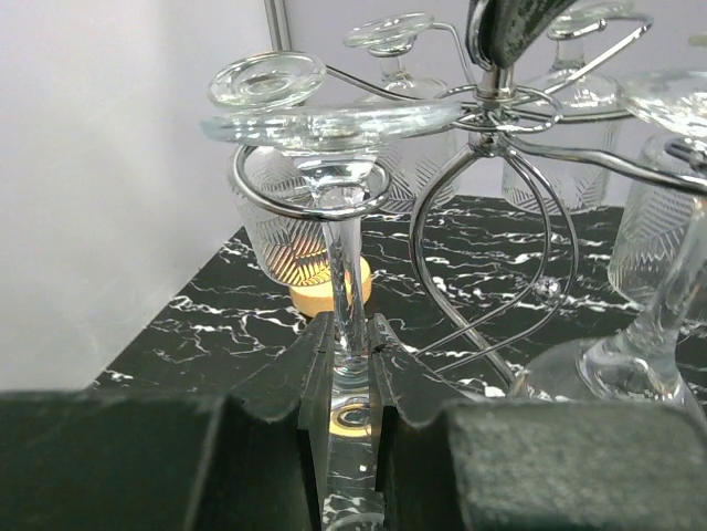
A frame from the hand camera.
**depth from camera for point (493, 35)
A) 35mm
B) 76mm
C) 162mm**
C)

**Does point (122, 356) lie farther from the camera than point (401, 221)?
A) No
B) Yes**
A)

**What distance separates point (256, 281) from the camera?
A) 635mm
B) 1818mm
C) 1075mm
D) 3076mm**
A)

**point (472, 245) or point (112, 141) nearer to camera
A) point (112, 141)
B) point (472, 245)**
A)

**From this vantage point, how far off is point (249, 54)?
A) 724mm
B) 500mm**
A)

